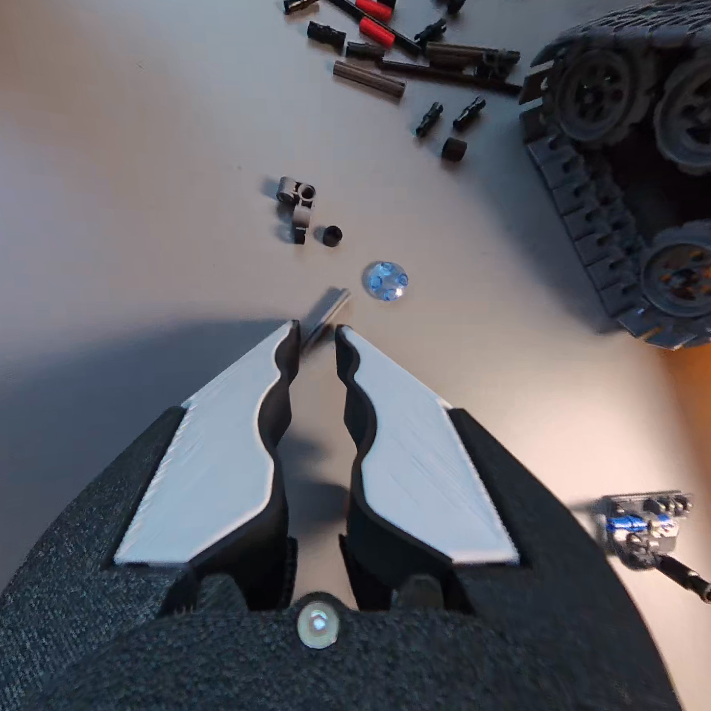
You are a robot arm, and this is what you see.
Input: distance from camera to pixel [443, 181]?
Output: 7.0 inches
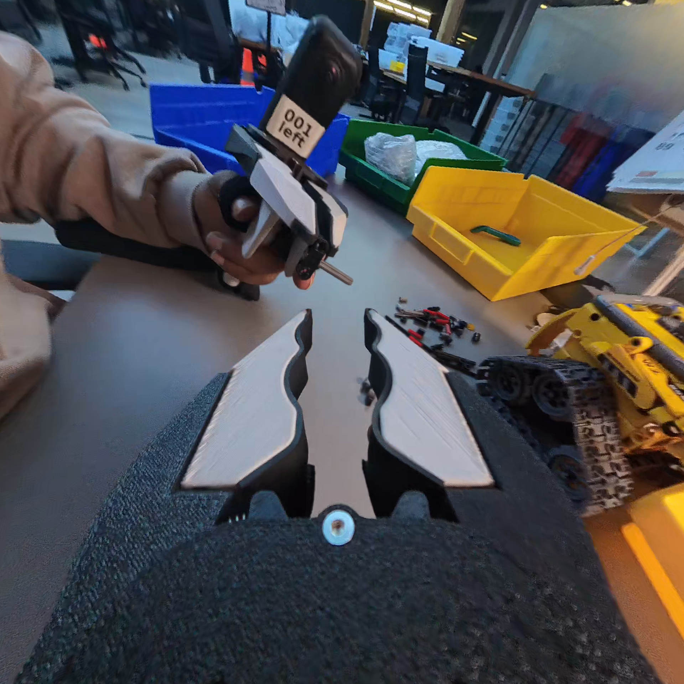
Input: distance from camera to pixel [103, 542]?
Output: 2.1 inches
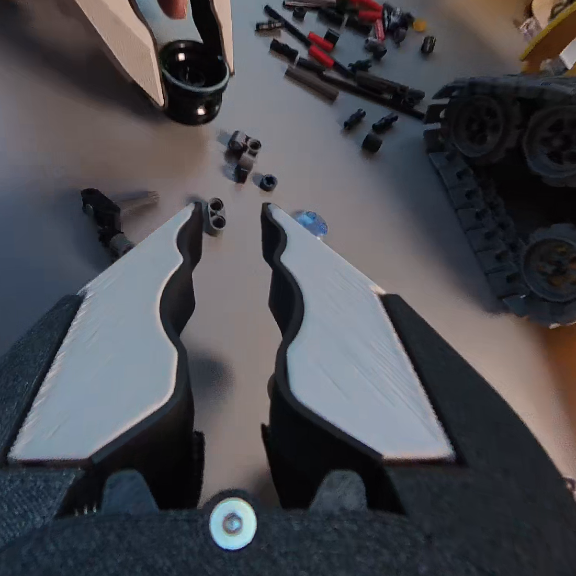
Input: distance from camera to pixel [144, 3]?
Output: 8.0 inches
